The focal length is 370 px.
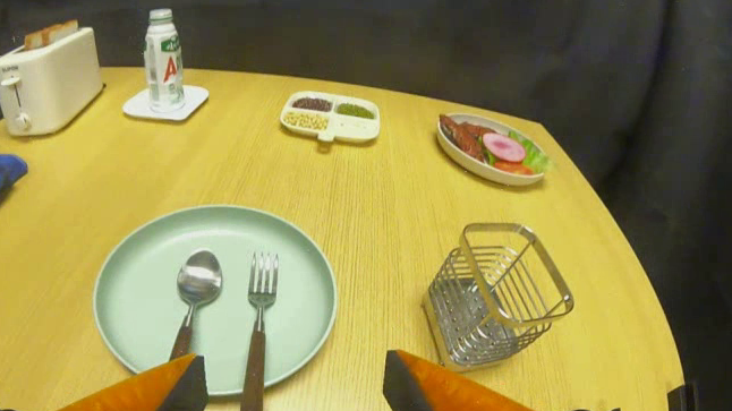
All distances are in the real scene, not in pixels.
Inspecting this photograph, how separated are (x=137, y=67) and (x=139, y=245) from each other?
72.9cm

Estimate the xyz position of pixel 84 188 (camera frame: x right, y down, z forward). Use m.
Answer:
(-0.348, -0.027, 0.368)

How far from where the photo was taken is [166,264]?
302 mm

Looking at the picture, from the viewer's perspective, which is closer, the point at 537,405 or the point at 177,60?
the point at 537,405

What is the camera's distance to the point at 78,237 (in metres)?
0.31

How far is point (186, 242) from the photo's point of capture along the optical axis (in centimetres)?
32.8

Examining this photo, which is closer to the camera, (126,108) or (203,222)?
(203,222)

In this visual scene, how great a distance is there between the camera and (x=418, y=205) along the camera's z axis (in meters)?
0.46

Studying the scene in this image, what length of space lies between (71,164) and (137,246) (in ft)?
0.83

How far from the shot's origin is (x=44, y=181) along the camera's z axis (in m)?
0.36

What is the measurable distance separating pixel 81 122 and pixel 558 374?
2.625 ft

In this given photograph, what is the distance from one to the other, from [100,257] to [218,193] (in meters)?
0.16

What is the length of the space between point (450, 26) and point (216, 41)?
509 millimetres

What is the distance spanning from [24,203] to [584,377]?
68.5 cm

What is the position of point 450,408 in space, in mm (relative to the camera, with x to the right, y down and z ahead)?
(30, 72, 99)

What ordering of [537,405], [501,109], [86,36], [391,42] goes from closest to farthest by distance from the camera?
1. [537,405]
2. [86,36]
3. [391,42]
4. [501,109]

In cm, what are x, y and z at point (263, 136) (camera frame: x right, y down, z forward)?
(-15.0, -12.0, 53.0)

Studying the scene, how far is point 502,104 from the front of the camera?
2.584 ft

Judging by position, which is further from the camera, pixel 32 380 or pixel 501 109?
pixel 501 109

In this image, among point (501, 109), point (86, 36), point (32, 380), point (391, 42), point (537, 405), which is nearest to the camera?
point (32, 380)

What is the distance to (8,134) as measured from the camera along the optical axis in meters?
0.44

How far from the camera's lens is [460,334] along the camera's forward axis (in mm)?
273

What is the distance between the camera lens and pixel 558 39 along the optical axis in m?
0.67
